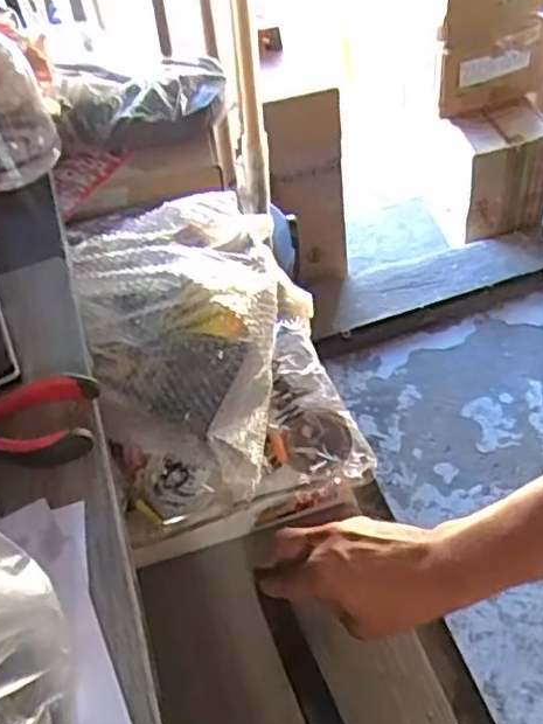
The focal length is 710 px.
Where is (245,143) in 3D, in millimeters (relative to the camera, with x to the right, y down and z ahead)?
(-38, -330, 1054)

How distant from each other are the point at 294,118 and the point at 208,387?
1.142m

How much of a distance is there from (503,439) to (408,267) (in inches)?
23.27

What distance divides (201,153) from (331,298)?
1.069 m

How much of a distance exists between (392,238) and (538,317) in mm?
596

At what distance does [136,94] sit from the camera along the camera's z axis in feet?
2.568

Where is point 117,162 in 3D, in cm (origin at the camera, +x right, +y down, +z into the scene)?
(-16.8, -21.9, 77.5)

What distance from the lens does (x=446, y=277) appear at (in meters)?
1.886

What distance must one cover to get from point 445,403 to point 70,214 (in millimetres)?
1136

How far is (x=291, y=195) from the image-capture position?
170.6 cm

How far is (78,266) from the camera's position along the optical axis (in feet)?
1.961

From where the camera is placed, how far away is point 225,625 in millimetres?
634

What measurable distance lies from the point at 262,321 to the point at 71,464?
0.234 m

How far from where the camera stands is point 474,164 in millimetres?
1871

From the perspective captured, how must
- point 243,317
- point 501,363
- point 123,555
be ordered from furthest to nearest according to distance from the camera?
point 501,363, point 243,317, point 123,555

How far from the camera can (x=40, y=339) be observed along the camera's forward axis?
0.455 meters

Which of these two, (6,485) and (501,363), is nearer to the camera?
(6,485)

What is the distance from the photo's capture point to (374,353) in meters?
1.793

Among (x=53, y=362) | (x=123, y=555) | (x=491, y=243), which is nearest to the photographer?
(x=123, y=555)

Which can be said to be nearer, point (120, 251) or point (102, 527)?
point (102, 527)

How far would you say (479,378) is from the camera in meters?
1.707

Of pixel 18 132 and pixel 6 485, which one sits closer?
pixel 6 485

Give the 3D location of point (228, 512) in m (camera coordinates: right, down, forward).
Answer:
(-0.036, 0.128, 0.617)
